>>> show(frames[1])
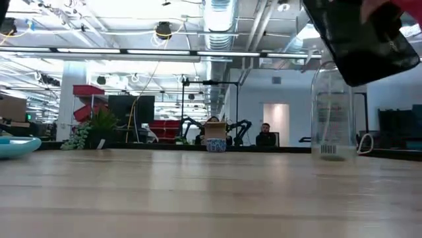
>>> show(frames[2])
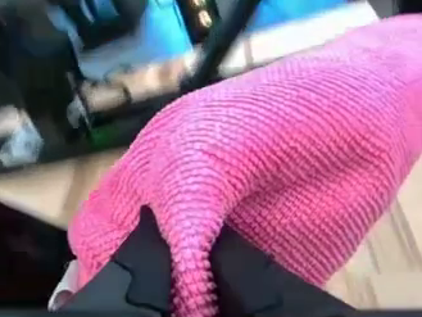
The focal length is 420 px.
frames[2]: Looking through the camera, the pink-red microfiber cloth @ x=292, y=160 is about 104 mm away.
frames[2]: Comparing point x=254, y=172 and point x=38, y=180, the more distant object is point x=38, y=180.
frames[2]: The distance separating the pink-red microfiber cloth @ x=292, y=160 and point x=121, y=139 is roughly 361 mm.
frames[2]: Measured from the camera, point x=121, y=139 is 444 mm away.
